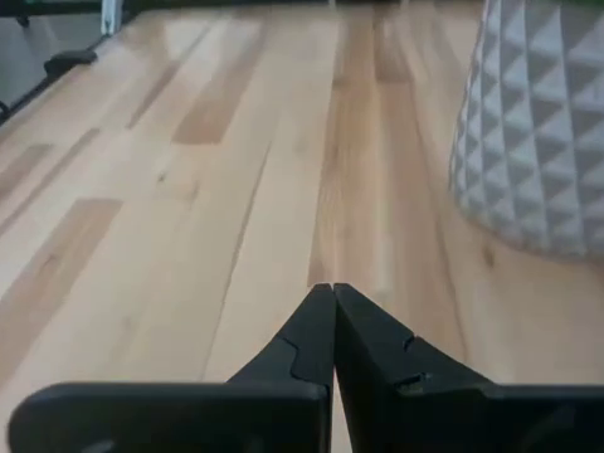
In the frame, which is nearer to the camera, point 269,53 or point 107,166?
point 107,166

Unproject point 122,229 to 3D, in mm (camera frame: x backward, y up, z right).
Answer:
(-272, -2, -121)

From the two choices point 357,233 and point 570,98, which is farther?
point 357,233

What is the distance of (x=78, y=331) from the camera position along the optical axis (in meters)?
0.214

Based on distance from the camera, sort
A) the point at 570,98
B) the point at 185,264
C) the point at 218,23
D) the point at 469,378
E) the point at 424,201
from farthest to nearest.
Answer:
the point at 218,23 > the point at 424,201 > the point at 185,264 > the point at 570,98 > the point at 469,378

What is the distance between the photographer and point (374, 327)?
3.08 inches

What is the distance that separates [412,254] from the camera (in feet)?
0.792

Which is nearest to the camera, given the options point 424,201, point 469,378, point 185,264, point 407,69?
point 469,378

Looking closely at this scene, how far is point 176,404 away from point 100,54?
601mm

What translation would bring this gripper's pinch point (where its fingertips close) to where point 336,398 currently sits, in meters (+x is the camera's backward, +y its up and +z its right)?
(-0.070, -0.057, 0.007)

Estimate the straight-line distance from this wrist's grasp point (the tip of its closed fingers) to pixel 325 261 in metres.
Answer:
0.132

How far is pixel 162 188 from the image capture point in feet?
0.993

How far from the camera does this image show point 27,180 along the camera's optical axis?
0.321 meters

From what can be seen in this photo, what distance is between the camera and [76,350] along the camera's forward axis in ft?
0.675

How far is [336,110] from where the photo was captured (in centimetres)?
37.5

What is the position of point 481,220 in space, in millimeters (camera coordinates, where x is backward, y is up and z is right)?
(-249, 3, 108)

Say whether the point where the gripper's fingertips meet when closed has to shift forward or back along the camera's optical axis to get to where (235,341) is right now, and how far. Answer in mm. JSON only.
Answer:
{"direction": "forward", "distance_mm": 96}

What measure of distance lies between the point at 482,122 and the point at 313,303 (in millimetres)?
177

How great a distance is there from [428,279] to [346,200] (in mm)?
82

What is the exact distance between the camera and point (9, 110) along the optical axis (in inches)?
16.32

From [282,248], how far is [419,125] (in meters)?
0.178

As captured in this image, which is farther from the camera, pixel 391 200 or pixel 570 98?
pixel 391 200

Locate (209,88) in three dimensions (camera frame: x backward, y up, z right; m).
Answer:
(-0.426, 0.144, -0.097)

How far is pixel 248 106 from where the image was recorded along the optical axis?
0.392 m

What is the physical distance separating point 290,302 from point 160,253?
91 mm

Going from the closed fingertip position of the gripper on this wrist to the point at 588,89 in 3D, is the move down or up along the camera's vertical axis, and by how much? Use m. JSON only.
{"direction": "up", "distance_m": 0.076}

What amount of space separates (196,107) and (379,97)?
6.94 inches
